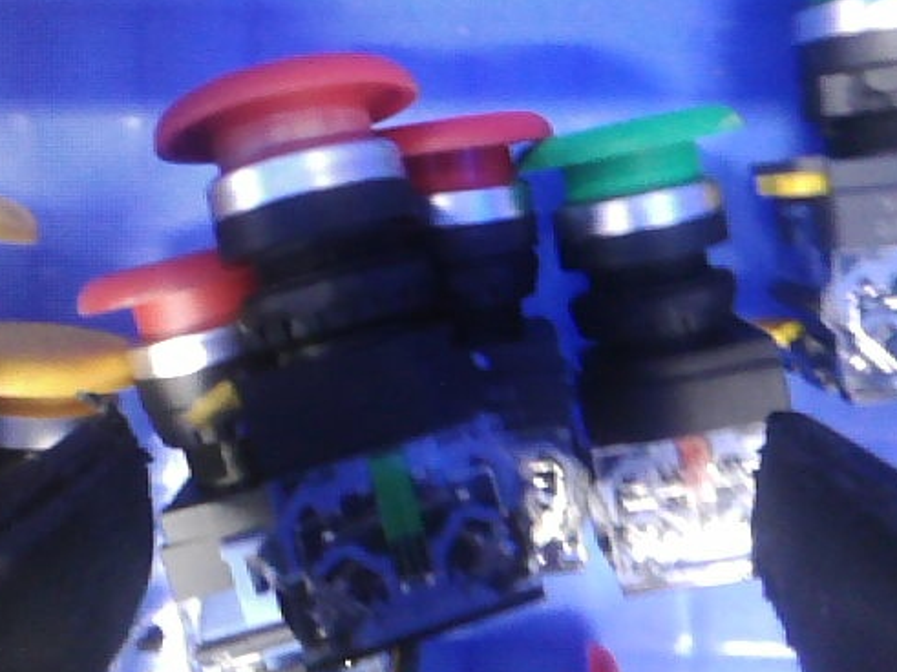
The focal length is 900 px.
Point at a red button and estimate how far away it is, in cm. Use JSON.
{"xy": [190, 293], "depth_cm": 14.2}
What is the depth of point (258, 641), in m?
0.148
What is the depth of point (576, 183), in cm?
14.9
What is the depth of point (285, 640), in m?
0.148
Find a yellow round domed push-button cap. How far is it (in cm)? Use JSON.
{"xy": [24, 367], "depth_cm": 14.4}
